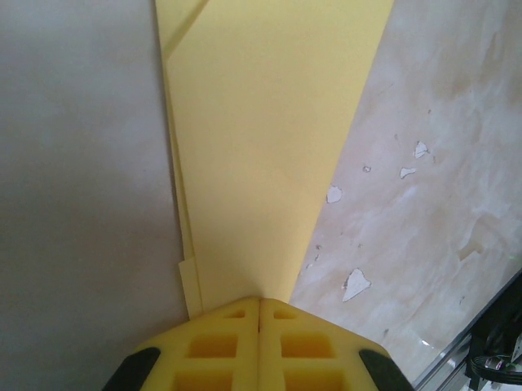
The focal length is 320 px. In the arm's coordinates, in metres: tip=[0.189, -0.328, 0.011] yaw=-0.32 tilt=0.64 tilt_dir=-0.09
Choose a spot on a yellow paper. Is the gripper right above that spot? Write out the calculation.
Yellow paper: pixel (267, 75)
Spot straight below the gripper: (256, 313)
Offset right in the picture ≈ 0.001 m
Offset up in the picture ≈ 0.066 m
Picture right, in the arm's axes = (cos(yaw), sin(yaw)) = (cos(-0.32), sin(-0.32)) = (0.949, -0.315)
Picture up, in the arm's axes = (-sin(yaw), cos(yaw)) = (0.315, 0.949)
Move = offset right · picture right + offset up · picture up = 0.001 · (0.949, -0.315) + 0.066 · (0.315, 0.949) = (0.022, 0.062) m
Target = tip + move = (0.189, -0.328) + (0.022, 0.062) = (0.211, -0.266) m
Length of the move = √(0.022² + 0.062²) = 0.066 m
Lined up (within 0.02 m)? 0.066 ≥ 0.02, so no
